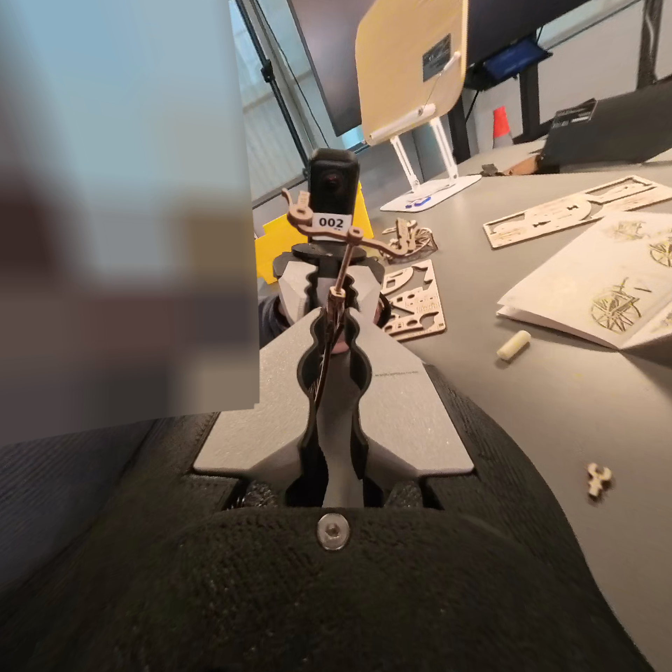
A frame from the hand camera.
The spot at 383,468 further away than the spot at 420,188? (yes/no) no
what is distance of the spot at 488,468 to the camera
(Unit: inches) 2.5
What is the distance between the camera and the spot at 3,626 in inches? 7.1
The spot at 273,331 vs the spot at 627,587: how much deeper into the scene is the first in inches? 8.8
